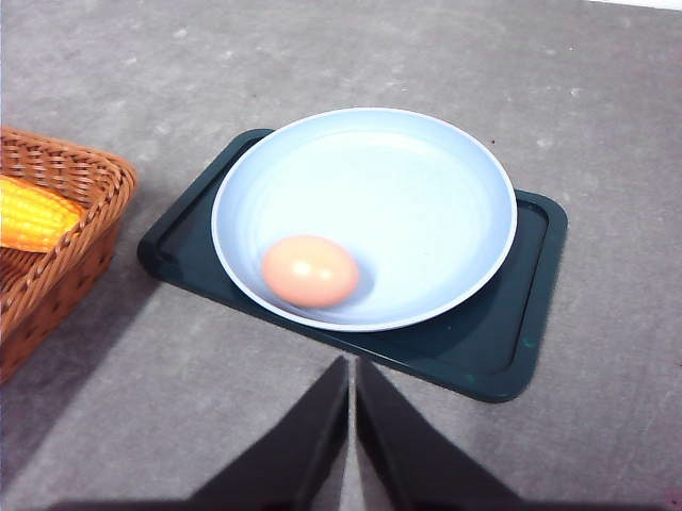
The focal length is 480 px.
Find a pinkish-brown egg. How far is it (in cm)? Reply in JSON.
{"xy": [310, 272], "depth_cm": 27.1}
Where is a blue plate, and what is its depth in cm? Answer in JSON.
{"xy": [426, 203], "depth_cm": 34.6}
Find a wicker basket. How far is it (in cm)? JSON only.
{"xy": [64, 176], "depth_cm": 32.6}
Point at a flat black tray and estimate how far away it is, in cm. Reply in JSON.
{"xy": [501, 341], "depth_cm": 28.0}
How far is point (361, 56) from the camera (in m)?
0.50
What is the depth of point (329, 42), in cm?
52.2
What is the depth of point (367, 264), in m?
0.32
